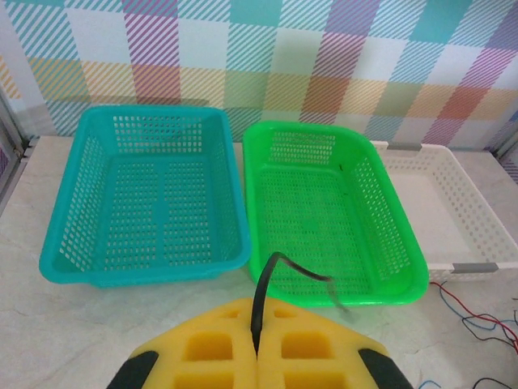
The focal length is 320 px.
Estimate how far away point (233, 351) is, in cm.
6.7
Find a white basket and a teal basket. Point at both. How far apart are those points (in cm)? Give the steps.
White basket: pixel (466, 245), depth ≈ 62.1 cm
Teal basket: pixel (150, 207), depth ≈ 57.7 cm
Gap in the image plane ≈ 61.3 cm
Depth gap = 62.1 − 57.7 = 4.4 cm
Straight-line distance = √(gap in the image plane² + depth gap²) = √(61.3² + 4.4²) = 61.5 cm
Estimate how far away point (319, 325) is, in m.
0.073
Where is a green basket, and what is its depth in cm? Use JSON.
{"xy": [324, 207], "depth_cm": 63.5}
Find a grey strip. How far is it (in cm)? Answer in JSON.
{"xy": [459, 267], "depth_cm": 48.9}
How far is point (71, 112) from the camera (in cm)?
64.3
